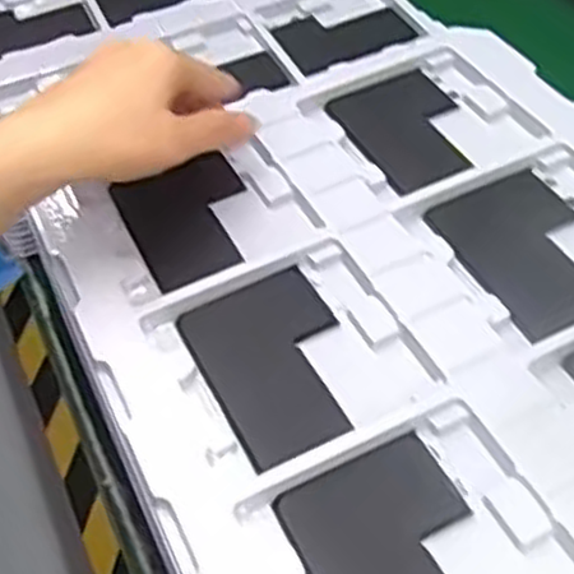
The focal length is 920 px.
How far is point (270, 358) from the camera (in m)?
0.387
